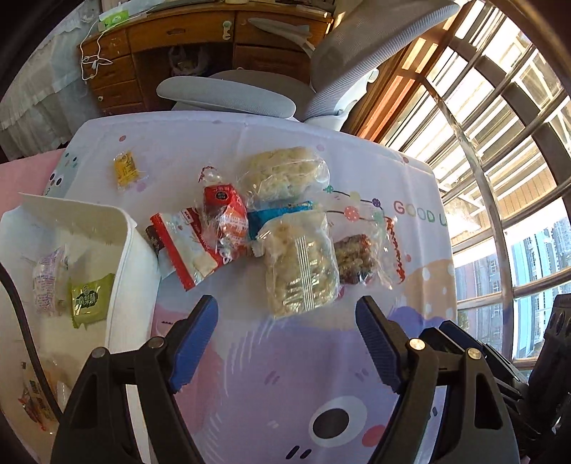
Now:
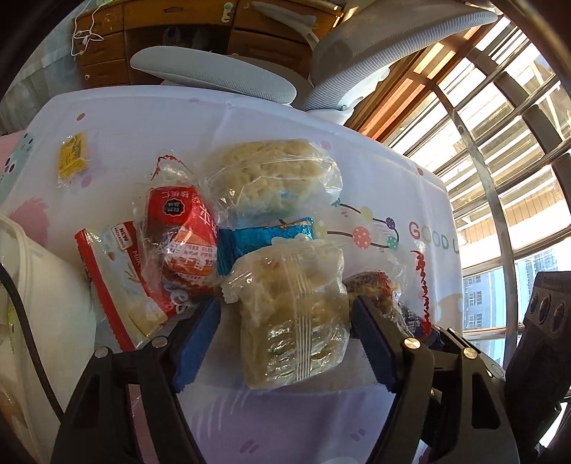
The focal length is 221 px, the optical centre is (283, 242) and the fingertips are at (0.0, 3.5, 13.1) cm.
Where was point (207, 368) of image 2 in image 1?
[242, 305]
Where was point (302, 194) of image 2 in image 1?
[302, 185]
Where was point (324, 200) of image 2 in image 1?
[318, 187]
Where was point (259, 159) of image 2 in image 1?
[271, 163]
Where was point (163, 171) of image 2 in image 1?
[208, 176]
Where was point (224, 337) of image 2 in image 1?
[255, 280]
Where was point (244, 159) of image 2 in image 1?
[261, 164]
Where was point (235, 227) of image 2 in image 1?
[258, 209]
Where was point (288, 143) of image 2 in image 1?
[290, 151]
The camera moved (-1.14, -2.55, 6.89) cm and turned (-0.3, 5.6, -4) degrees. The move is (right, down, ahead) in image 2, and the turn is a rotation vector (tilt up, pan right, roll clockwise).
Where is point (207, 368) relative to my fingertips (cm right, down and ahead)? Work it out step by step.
Same point in image 1: (242, 305)
Lens distortion: too large to triangulate
Depth ≈ 12.0 cm
Right of the camera ≈ -5.0 cm
Down from the camera ≈ 8.2 cm
From the fingertips = (right, down, depth) − fingertips = (-5.0, 8.2, 12.0) − (0.0, 3.5, 13.1) = (-5.0, 4.7, -1.1) cm
Between the fingers? no
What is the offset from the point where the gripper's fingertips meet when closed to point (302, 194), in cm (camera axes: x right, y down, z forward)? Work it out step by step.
Same point in image 1: (302, 185)
Lens distortion: small
Corrected for the turn = (302, 185) rotated by (0.3, -5.6, 4) degrees = (284, 185)
Shift in x = 284 − 302 = -18 px
Pixels from centre = 284 − 283 = 1 px
Depth = (focal length × move right − pixels from centre × move ahead) / shift = (221 × (-1.14) − 1 × 6.89) / (-18) = (-251.94 − 6.89) / (-18) = -258.83 / (-18) = 14.4 cm
Right of the camera = (x − centre x) × depth / focal length = (302 − 283) × 14.4 / 221 = 1.2 cm
Down from the camera = (y − centre y) × depth / focal length = (194 − 242) × 14.4 / 221 = -3.1 cm
From the fingertips = (right, down, depth) − fingertips = (1.2, -3.1, 14.4) − (0.0, 3.5, 13.1) = (1.2, -6.6, 1.3) cm
Between the fingers? no
